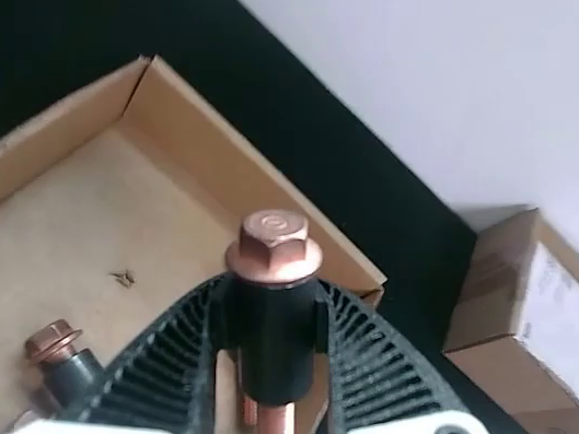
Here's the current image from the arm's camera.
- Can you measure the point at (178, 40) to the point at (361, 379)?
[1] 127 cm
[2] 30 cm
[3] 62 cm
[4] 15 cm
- [2]
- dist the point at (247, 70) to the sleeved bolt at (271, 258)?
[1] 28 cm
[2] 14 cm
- [1]
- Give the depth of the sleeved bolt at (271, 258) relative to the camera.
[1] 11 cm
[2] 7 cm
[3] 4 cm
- [1]
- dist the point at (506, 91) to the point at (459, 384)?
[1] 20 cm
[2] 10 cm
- [1]
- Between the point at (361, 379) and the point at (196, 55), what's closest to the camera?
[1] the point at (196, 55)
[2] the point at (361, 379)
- [2]
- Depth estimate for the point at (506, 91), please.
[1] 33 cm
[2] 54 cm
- [1]
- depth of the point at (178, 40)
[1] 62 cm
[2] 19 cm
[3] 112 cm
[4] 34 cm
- [4]
